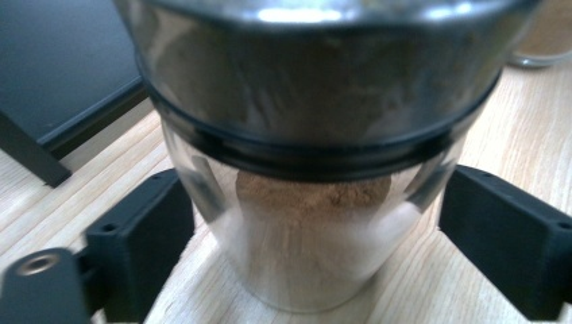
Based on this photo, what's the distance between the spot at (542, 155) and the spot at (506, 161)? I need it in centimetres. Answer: It comes to 1.8 centimetres.
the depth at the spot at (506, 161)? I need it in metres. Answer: About 0.125 metres.
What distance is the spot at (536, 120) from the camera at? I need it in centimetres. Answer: About 14.1 centimetres from the camera.
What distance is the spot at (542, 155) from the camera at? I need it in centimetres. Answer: It's roughly 12.7 centimetres from the lens.
